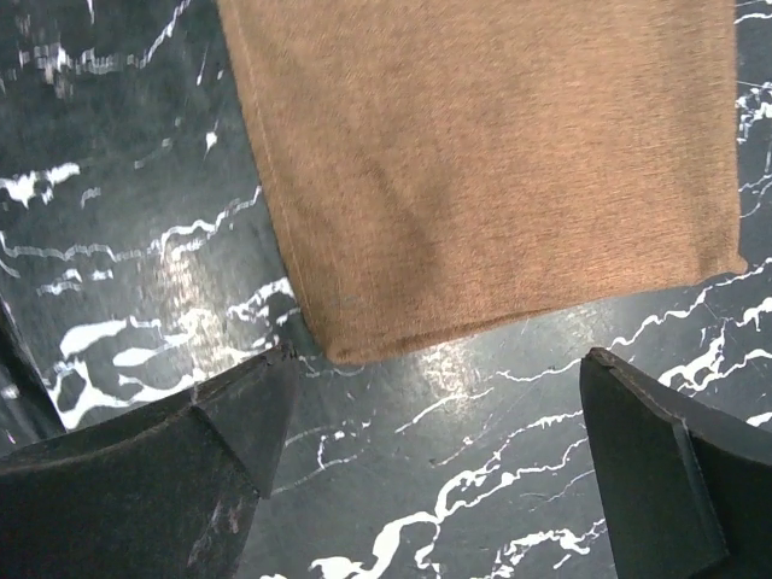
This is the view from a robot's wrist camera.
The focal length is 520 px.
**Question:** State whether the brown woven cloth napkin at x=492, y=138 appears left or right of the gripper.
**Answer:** right

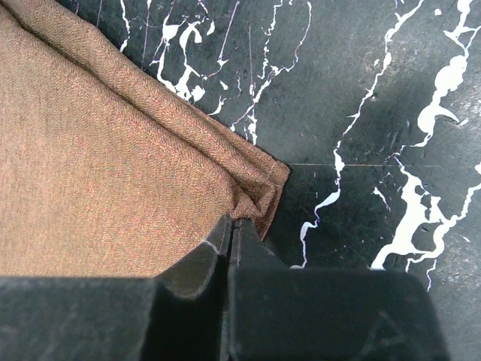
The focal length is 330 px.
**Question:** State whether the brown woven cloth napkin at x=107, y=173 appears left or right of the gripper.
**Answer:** left

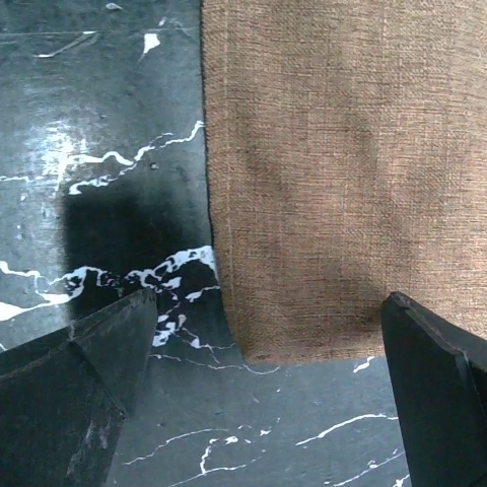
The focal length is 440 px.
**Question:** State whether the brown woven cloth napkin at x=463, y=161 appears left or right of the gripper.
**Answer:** right

